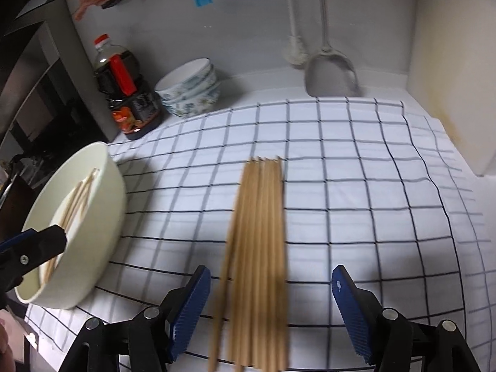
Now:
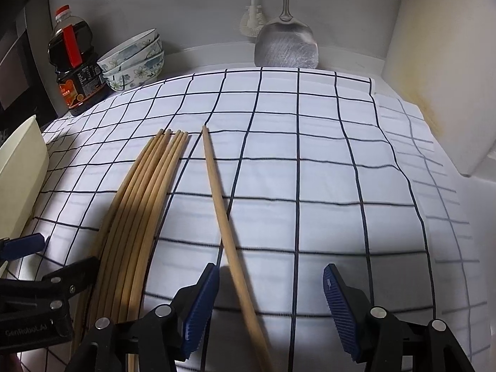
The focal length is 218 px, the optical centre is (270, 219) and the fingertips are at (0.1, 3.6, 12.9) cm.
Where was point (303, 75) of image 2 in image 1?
[351, 104]
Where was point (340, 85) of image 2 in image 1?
[380, 111]
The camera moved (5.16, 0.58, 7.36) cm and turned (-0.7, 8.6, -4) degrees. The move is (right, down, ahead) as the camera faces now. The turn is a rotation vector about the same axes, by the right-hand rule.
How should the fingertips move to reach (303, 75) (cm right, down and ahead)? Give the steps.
Same point in image 1: (351, 104)
Lens distortion: too large to triangulate
Depth ≈ 22.5 cm
Right of the camera ≈ 4.0 cm
Down from the camera ≈ -17.9 cm
From the fingertips = (right, down, depth) - fingertips = (4.0, -17.9, 22.5) - (0.1, 3.6, 12.9) = (3.9, -21.5, 9.6) cm
Between the fingers? no
